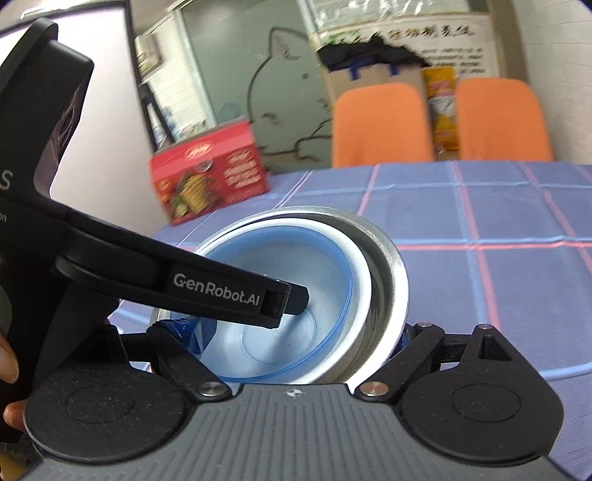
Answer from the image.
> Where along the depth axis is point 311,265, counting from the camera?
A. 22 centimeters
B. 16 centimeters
B
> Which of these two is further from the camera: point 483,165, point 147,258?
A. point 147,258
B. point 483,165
B
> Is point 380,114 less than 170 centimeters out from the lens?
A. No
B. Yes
B
